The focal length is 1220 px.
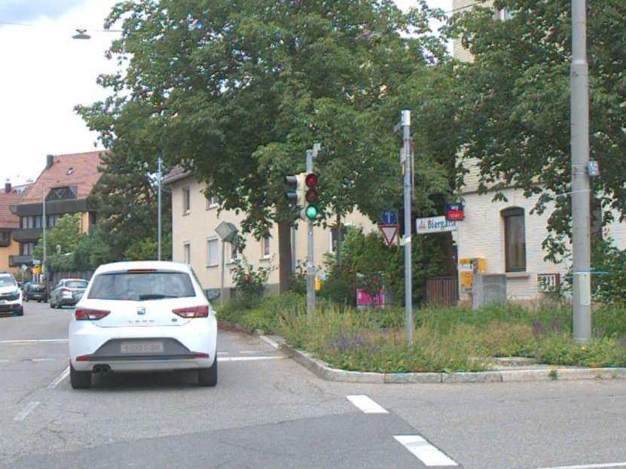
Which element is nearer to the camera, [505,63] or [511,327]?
[511,327]

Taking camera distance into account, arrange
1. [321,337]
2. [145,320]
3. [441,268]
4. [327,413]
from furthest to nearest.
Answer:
[441,268], [321,337], [145,320], [327,413]

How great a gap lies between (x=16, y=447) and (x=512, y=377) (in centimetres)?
689

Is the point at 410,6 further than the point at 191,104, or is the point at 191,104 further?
the point at 410,6

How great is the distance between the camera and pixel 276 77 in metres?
30.1

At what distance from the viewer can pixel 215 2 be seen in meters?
28.6

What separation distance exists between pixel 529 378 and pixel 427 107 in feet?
26.9

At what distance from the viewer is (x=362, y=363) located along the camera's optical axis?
48.9ft

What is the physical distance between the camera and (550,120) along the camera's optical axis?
794 inches

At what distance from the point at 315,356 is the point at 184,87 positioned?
46.0ft

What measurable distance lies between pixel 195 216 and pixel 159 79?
35272 millimetres

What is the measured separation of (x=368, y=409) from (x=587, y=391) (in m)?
2.95

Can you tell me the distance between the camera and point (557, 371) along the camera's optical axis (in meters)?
15.2

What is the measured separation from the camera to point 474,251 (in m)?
38.9

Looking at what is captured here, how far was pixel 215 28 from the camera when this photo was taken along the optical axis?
29.6 meters

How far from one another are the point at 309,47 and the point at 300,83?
1.78 m

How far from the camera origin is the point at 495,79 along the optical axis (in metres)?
20.6

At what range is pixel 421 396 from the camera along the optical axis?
42.1 feet

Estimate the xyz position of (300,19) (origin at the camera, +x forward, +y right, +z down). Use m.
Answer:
(28.38, -0.28, -4.77)

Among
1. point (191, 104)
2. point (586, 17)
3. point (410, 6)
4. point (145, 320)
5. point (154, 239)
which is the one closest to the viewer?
point (145, 320)

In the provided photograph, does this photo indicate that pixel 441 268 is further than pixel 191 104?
Yes

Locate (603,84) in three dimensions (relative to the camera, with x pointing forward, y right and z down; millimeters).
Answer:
(20498, 4800, -2360)

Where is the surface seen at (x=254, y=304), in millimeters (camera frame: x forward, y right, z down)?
(28520, -1392, 1571)
